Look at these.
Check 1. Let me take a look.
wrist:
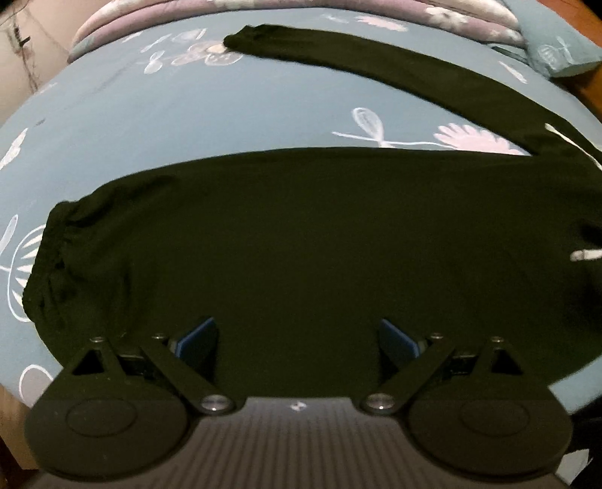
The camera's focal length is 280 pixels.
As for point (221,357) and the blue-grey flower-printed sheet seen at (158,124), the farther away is the blue-grey flower-printed sheet seen at (158,124).
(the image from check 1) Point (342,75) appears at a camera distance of 32.4 cm.
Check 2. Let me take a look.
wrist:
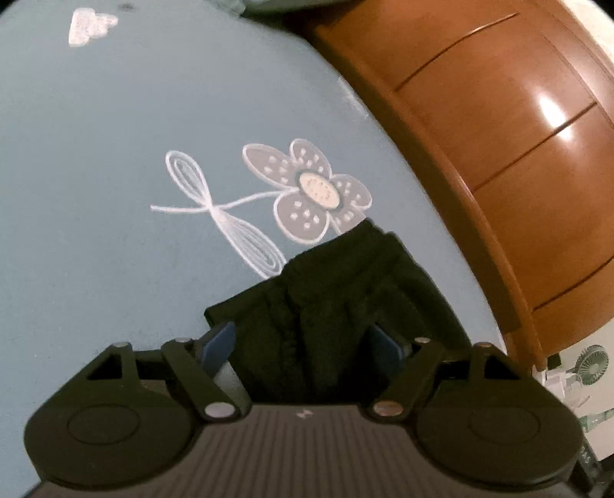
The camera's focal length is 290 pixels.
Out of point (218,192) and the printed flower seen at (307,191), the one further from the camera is the printed flower seen at (307,191).
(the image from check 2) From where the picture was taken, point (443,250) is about 40.2 cm away.
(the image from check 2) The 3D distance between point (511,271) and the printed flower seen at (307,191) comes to 41.8 cm.
